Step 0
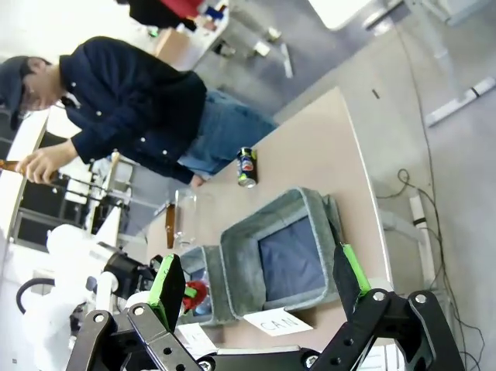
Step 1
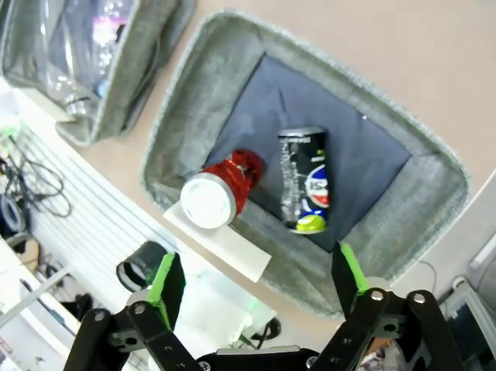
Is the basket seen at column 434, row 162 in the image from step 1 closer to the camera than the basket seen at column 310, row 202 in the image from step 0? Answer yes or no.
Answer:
yes
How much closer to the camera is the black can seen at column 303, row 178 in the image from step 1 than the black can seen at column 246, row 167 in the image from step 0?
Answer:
20.6 inches
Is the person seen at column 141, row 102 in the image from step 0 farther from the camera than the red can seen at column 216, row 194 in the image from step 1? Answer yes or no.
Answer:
yes
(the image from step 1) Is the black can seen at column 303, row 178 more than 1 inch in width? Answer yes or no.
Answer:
yes
